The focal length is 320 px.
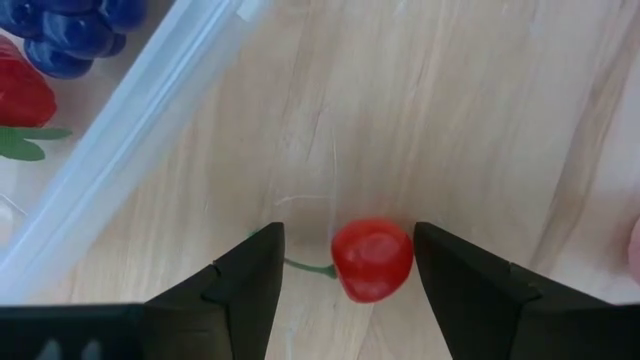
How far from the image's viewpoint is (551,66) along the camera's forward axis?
3.97 inches

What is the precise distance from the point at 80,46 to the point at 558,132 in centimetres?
14.1

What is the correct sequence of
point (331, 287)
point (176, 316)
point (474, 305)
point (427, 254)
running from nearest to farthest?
point (176, 316) → point (474, 305) → point (427, 254) → point (331, 287)

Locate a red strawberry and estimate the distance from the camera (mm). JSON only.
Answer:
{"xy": [20, 95], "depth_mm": 96}

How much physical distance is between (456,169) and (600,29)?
0.197 ft

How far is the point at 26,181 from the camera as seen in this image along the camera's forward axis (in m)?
0.120

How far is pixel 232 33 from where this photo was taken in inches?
4.26

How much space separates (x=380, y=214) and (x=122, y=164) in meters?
0.093

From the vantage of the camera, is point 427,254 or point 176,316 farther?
point 427,254

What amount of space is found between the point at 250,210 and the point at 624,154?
0.406ft

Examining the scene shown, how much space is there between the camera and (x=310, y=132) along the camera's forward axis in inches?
4.32

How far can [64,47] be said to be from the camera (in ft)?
0.269

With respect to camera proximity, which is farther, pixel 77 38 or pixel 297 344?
pixel 297 344

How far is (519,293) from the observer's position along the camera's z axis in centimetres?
6.0

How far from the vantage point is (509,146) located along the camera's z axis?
0.343ft

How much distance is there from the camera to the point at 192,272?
0.119 meters

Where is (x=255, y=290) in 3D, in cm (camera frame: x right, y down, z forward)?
(-1.5, 2.5, 7.5)

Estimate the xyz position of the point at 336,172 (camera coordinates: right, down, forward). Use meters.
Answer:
(0.005, -0.004, 0.111)
